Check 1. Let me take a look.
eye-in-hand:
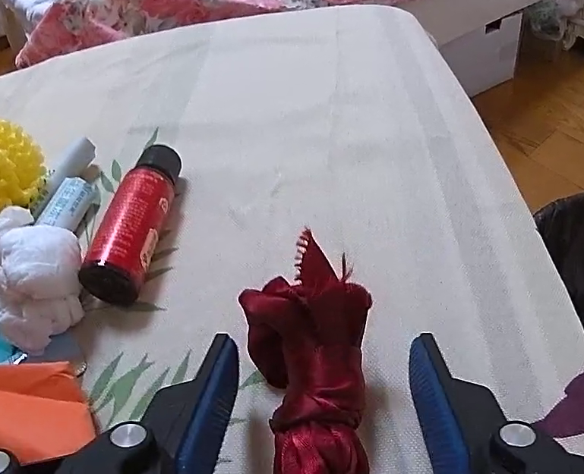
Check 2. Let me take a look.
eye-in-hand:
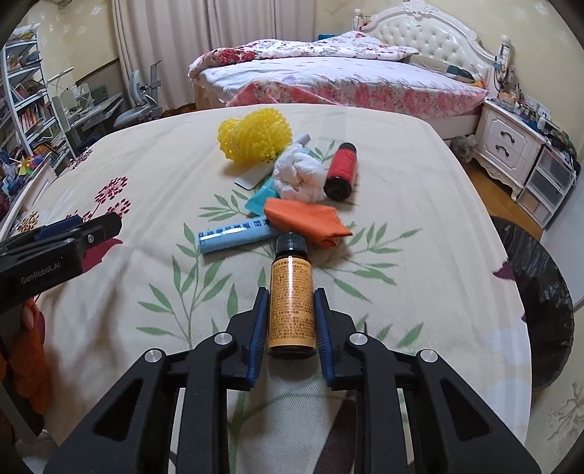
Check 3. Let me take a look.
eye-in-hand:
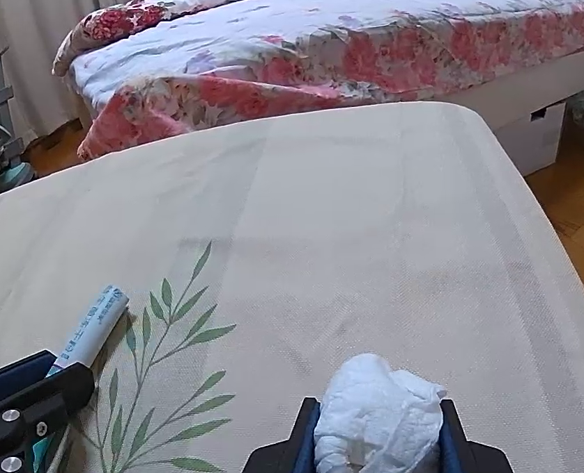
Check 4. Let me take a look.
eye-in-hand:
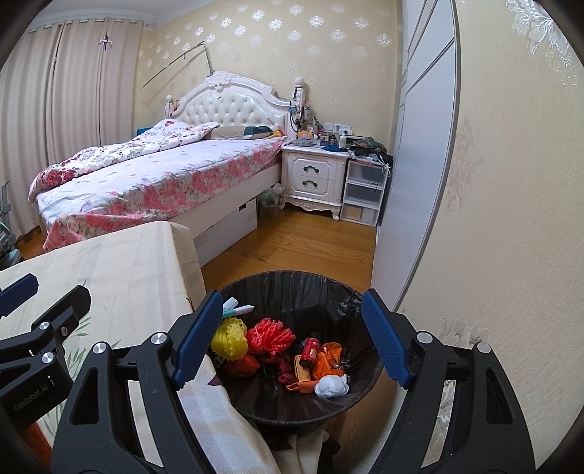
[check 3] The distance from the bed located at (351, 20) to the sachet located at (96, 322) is 692 mm.
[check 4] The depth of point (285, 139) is 1789 mm.
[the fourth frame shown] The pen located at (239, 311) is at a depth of 335 mm.
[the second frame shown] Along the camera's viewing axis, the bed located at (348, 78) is 627 mm out.
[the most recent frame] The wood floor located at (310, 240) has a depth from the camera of 1559 mm.
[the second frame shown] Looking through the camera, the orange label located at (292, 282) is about 112 mm away.
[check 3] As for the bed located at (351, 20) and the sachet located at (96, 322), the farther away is the bed.
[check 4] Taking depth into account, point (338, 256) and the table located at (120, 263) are 1274 mm apart.
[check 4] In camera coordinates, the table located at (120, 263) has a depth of 273 mm.
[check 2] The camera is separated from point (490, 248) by 141 mm.
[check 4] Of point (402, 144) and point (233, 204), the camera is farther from point (233, 204).
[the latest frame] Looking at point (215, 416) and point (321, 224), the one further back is point (321, 224).
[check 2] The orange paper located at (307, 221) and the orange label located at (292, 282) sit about 49 mm from each other.
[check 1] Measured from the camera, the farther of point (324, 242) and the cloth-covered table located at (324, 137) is the cloth-covered table located at (324, 137).
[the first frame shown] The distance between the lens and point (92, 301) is 167 mm.
